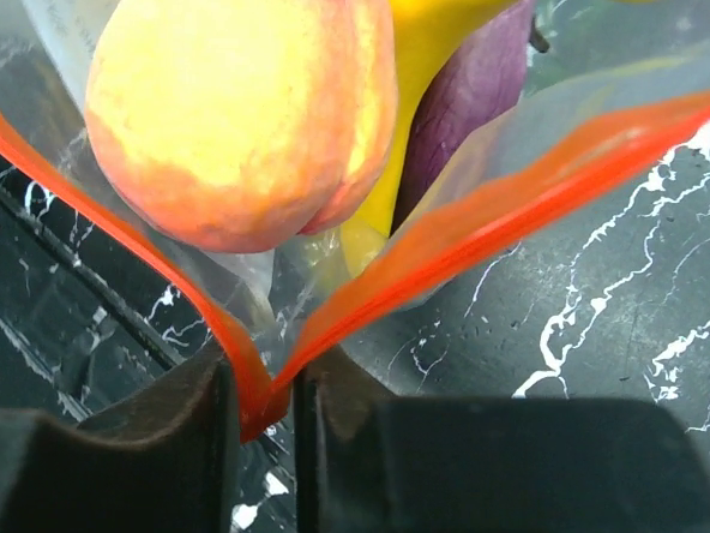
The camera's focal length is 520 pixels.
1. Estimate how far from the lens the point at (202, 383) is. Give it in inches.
Approximately 3.6 inches.
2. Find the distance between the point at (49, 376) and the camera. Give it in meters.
About 0.345 meters.
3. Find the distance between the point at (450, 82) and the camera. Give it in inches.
Its depth is about 6.6 inches.
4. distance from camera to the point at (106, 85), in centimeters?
Around 9.4 centimeters.
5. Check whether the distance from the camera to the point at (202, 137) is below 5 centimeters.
No
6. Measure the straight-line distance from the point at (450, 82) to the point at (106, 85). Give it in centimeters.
Around 11.0 centimeters, point to point.
